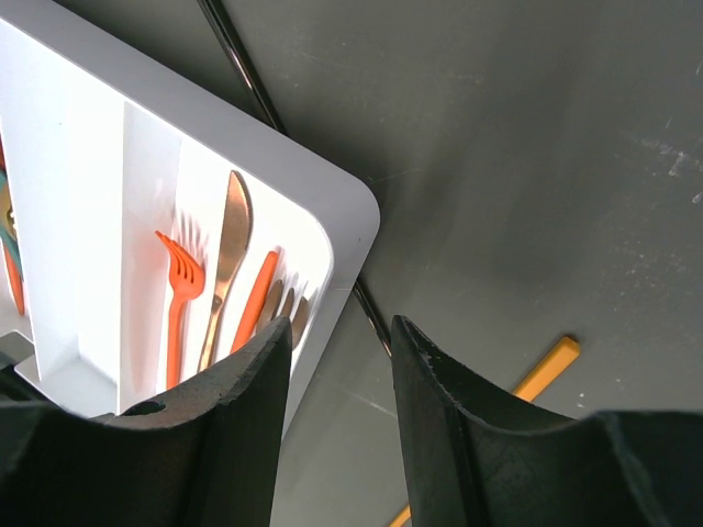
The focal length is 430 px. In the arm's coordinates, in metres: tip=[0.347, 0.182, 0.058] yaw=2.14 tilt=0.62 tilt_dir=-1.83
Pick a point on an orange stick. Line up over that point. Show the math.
Orange stick: at (255, 304)
Going straight down, the gripper lands at: (385, 277)
Gap right in the image: about -0.063 m
Gap up in the image: about -0.025 m
Image right, in the arm's axes = (cos(yaw), sin(yaw)) = (cos(2.14), sin(2.14)) = (-0.539, 0.842)
Image up, in the arm's axes = (-sin(yaw), cos(yaw)) = (-0.842, -0.539)
Move = gap right * image right + gap up * image up = -0.063 * (-0.539, 0.842) + (-0.025) * (-0.842, -0.539) = (0.055, -0.040) m
Target = tip + move = (0.347, 0.182) + (0.055, -0.040) = (0.402, 0.142) m
Distance to move = sqrt(0.055^2 + (-0.040)^2) = 0.068 m
Already lined up (within 0.02 m)? 0.068 >= 0.02, so no
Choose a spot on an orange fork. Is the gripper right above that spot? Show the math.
Orange fork: at (187, 275)
Going straight down, the gripper lands at: (385, 277)
Gap right in the image: about -0.109 m
Gap up in the image: about -0.020 m
Image right, in the arm's axes = (cos(yaw), sin(yaw)) = (cos(2.14), sin(2.14)) = (-0.539, 0.842)
Image up, in the arm's axes = (-sin(yaw), cos(yaw)) = (-0.842, -0.539)
Move = gap right * image right + gap up * image up = -0.109 * (-0.539, 0.842) + (-0.020) * (-0.842, -0.539) = (0.076, -0.081) m
Target = tip + move = (0.347, 0.182) + (0.076, -0.081) = (0.423, 0.101) m
Distance to move = sqrt(0.076^2 + (-0.081)^2) = 0.111 m
Lined up (within 0.02 m)? 0.111 >= 0.02, so no
